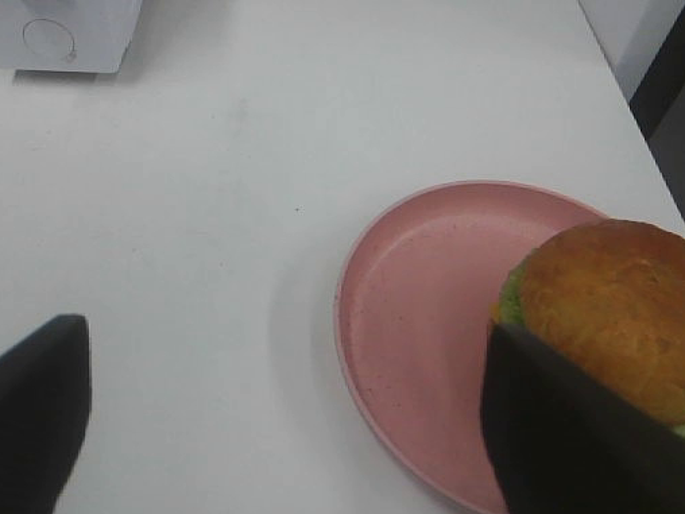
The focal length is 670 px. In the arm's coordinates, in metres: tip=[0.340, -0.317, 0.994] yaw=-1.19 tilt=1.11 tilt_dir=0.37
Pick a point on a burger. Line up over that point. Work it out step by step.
Burger: pixel (624, 302)
Spot straight below the gripper: below the image
Offset right in the image ≈ 0.156 m
Offset up in the image ≈ 0.108 m
Image right, in the arm's axes = (cos(yaw), sin(yaw)) = (cos(-1.19), sin(-1.19)) = (0.372, -0.928)
Image up, in the arm's axes = (-sin(yaw), cos(yaw)) = (0.928, 0.372)
Move = offset right × image right + offset up × image up = 0.156 × (0.372, -0.928) + 0.108 × (0.928, 0.372) = (0.158, -0.105) m
New position = tip + move = (0.340, -0.317) + (0.158, -0.105) = (0.498, -0.422) m
Distance to move = √(0.158² + (-0.105)²) = 0.190 m
Lined up before moving (within 0.02 m)? 0.190 ≥ 0.02, so no
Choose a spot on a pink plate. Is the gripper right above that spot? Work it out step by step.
Pink plate: pixel (428, 310)
Spot straight below the gripper: below the image
Offset right in the image ≈ 0.095 m
Offset up in the image ≈ 0.160 m
Image right, in the arm's axes = (cos(yaw), sin(yaw)) = (cos(-1.19), sin(-1.19)) = (0.372, -0.928)
Image up, in the arm's axes = (-sin(yaw), cos(yaw)) = (0.928, 0.372)
Move = offset right × image right + offset up × image up = 0.095 × (0.372, -0.928) + 0.160 × (0.928, 0.372) = (0.184, -0.029) m
New position = tip + move = (0.340, -0.317) + (0.184, -0.029) = (0.524, -0.346) m
Distance to move = √(0.184² + (-0.029)²) = 0.186 m
Lined up (within 0.02 m)? 0.186 ≥ 0.02, so no
